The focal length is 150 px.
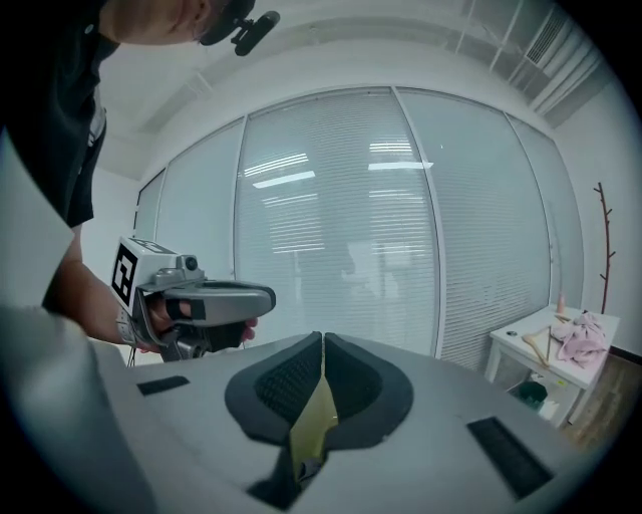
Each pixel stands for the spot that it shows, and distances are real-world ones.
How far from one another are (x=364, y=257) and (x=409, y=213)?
0.312 meters

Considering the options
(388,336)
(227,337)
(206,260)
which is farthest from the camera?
(206,260)

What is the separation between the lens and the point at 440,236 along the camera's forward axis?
607 millimetres

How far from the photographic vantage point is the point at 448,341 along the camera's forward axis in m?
0.579

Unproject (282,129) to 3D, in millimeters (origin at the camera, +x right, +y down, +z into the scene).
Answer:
(-264, -836, 812)

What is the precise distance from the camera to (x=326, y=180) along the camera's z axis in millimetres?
744

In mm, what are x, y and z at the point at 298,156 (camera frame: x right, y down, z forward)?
(-138, -576, 779)

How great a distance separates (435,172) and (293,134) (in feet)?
2.821

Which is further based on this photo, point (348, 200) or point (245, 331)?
point (348, 200)

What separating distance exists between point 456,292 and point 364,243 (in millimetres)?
532

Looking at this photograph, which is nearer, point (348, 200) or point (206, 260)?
point (348, 200)

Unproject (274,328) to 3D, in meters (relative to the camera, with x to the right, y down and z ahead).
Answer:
(-0.262, 0.400, 0.759)

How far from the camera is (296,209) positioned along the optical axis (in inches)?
30.20

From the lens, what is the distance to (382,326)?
66.8 centimetres

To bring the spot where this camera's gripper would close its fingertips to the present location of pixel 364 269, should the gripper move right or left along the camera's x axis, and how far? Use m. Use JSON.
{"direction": "right", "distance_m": 0.206}

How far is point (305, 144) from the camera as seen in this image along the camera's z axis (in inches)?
30.54

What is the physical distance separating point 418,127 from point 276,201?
0.948 m

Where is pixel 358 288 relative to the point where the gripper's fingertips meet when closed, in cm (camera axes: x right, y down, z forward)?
(17.9, 10.4, 59.1)

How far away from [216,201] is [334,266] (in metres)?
0.889

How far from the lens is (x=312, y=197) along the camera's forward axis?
0.754m

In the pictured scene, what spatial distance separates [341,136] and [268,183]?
0.507 metres

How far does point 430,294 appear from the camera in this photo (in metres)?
0.629

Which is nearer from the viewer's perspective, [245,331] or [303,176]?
[245,331]

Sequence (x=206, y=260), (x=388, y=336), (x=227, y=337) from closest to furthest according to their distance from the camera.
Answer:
(x=227, y=337)
(x=388, y=336)
(x=206, y=260)

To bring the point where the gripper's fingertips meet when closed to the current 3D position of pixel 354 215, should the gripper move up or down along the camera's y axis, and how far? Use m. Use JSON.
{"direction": "up", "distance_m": 0.248}

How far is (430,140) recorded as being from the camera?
62.8 cm

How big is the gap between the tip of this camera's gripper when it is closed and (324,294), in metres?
0.634
